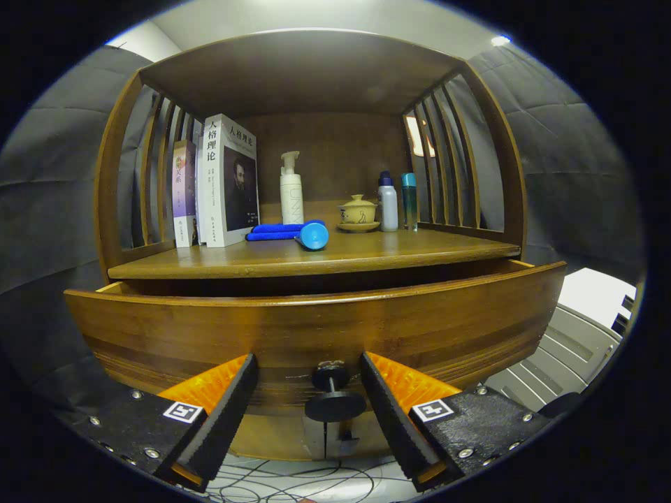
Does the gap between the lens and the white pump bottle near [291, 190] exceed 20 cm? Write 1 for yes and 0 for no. 1
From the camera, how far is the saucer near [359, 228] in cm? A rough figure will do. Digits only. 44
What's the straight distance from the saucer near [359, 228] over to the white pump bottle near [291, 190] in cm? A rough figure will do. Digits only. 16
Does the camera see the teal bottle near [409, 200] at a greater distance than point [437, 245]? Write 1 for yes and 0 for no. 1
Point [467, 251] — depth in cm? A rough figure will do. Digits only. 23
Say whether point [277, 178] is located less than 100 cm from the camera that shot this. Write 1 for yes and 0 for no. 1
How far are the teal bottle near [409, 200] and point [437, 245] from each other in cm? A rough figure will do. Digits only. 24
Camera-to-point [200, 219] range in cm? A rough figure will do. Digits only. 35
